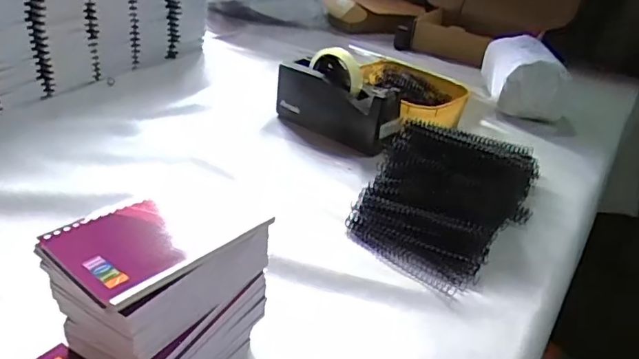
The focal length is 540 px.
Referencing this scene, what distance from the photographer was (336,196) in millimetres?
780

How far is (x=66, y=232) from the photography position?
0.350 m

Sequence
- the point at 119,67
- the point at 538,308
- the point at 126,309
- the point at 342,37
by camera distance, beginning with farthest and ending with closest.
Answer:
the point at 342,37 → the point at 119,67 → the point at 538,308 → the point at 126,309

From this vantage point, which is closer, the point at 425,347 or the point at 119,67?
the point at 425,347

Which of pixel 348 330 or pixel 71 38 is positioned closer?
pixel 348 330

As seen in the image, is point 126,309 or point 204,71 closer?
point 126,309

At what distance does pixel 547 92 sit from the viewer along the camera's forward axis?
3.361 feet

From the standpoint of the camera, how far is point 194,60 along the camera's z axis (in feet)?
3.739

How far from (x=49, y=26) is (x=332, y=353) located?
0.684 meters

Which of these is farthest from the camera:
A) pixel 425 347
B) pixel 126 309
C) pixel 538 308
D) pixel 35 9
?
pixel 35 9

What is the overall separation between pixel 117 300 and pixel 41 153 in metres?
0.516

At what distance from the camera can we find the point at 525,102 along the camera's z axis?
3.316ft

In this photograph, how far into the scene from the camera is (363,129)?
82.6cm

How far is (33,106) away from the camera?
859mm

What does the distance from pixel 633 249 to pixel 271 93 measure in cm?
113.6

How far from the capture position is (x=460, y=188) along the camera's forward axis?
652 mm

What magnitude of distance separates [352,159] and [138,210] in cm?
44.6

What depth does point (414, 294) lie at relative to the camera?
54.8 centimetres

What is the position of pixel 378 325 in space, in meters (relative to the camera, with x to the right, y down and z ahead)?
(0.056, 0.139, 0.517)

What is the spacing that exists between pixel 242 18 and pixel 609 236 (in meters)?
1.190

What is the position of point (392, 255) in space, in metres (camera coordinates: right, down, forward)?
(0.081, 0.085, 0.605)

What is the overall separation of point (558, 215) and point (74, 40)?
2.629 ft

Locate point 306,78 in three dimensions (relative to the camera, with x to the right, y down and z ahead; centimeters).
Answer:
(-2.0, -16.0, 85.5)
